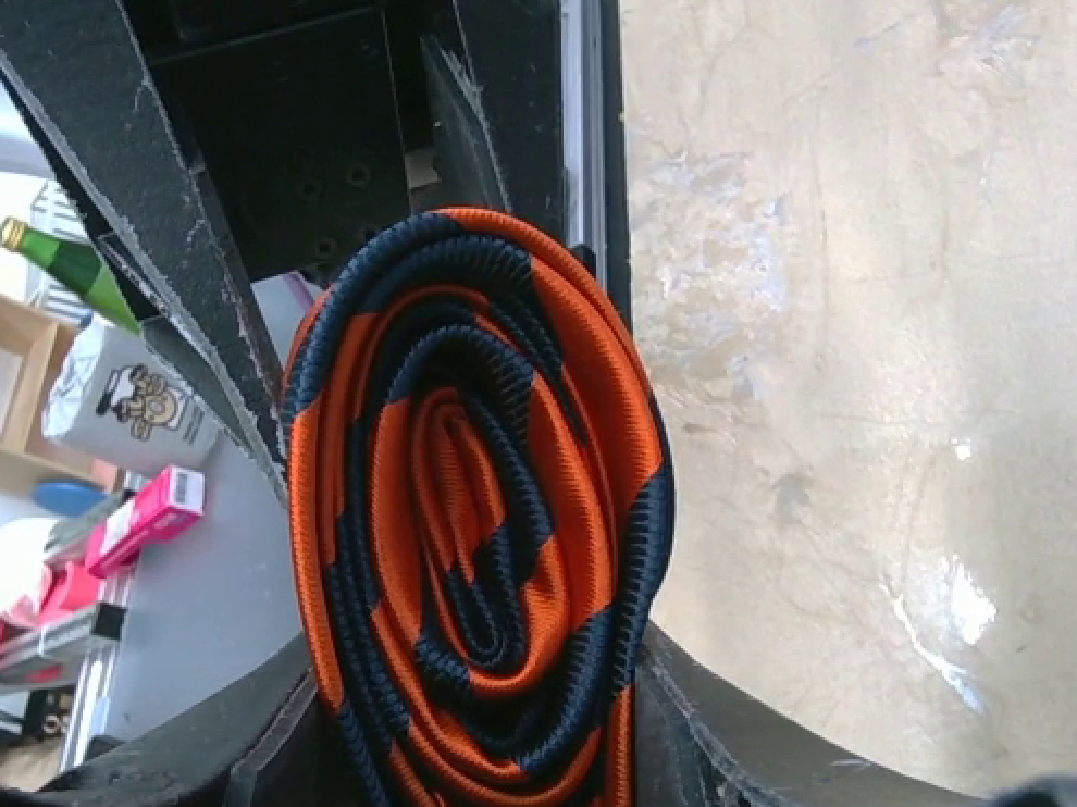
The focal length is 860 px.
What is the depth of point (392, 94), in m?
0.154
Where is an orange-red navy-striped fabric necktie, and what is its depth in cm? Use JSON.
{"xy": [481, 475], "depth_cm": 11.3}
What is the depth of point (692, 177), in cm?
42.6
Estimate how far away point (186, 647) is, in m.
0.640
